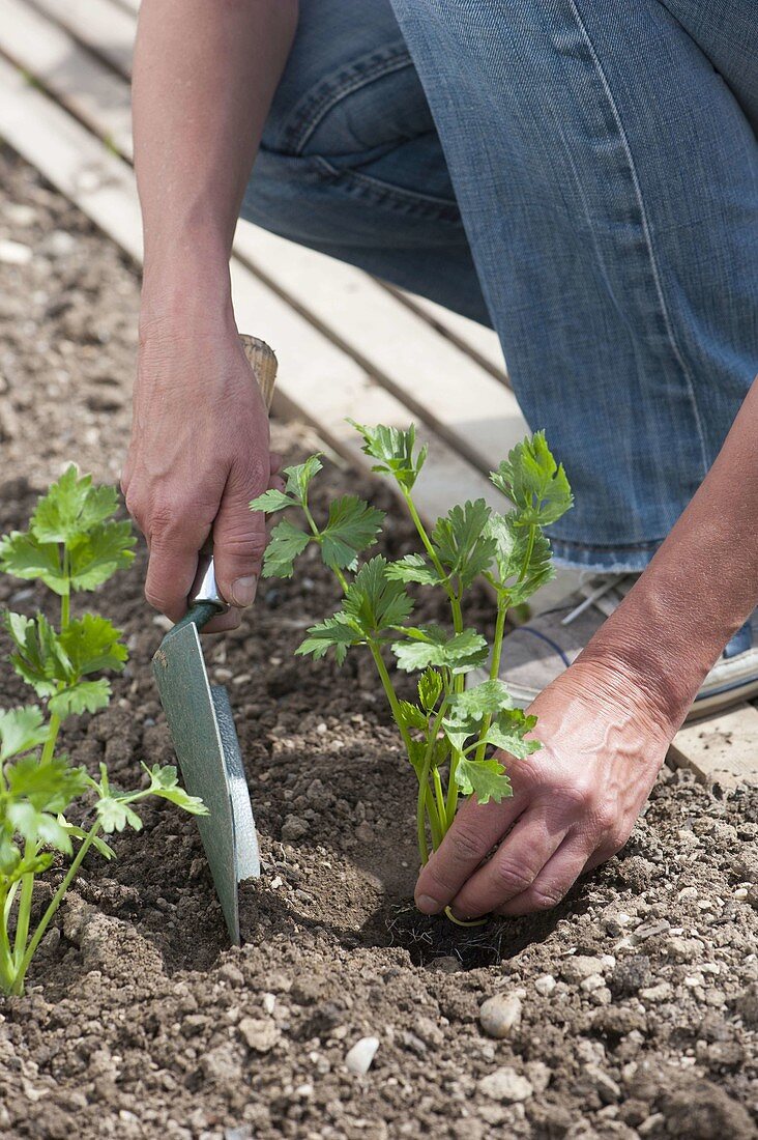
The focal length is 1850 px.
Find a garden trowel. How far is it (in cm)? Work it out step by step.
Location: (212, 719)
Endpoints: (235, 943), (244, 337)
Size in pixels = √((244 - 235)² + (943 - 337)²) = 606 px
Physical size ≈ 27.8 cm
Depth = focal length × physical size / size in pixels = 1850 × 27.8 / 606 = 84.9 cm
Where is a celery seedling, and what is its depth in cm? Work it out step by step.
Location: (432, 650)
Endpoints: (402, 431), (439, 842)
Size in pixels = √((439 - 402)² + (842 - 431)²) = 413 px
Physical size ≈ 18.1 cm
Depth = focal length × physical size / size in pixels = 1850 × 18.1 / 413 = 81.1 cm
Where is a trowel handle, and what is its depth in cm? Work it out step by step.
Location: (206, 572)
Endpoints: (197, 627), (266, 344)
Size in pixels = √((266 - 197)² + (627 - 344)²) = 291 px
Physical size ≈ 13.9 cm
Depth = focal length × physical size / size in pixels = 1850 × 13.9 / 291 = 88.4 cm
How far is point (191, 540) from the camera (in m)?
0.876
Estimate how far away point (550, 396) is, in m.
1.010
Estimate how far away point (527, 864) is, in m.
0.803
